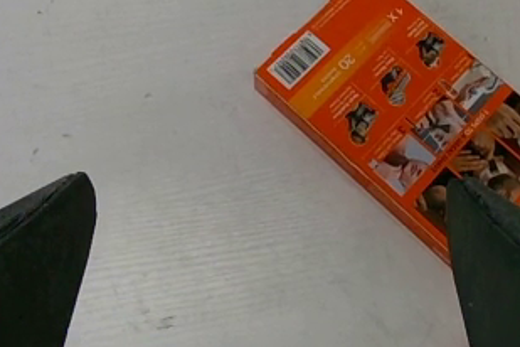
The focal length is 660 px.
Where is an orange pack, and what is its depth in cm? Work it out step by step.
Pixel: (408, 112)
Edges: (377, 197), (488, 70)
Size in the image = √((488 − 377)² + (197 − 70)²) = 169 px
Physical size ≈ 10.0 cm
Distance from the camera = focal length × physical size ÷ size in the image = 660 × 10.0 ÷ 169 = 39.1 cm
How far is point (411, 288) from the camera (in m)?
0.365
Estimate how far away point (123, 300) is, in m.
0.355
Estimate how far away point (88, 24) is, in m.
0.406
